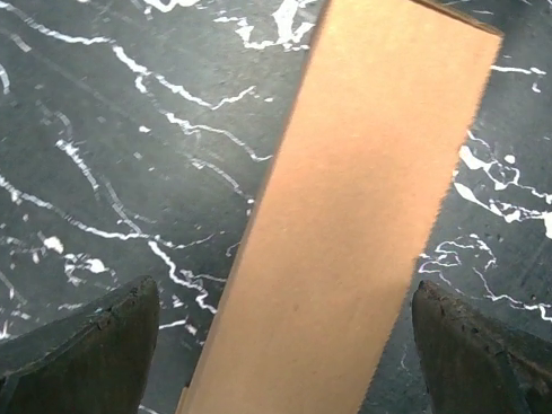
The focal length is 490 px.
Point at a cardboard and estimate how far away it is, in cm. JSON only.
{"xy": [402, 53], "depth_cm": 13.5}
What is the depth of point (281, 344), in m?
0.146
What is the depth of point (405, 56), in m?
0.135
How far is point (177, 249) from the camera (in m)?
0.234
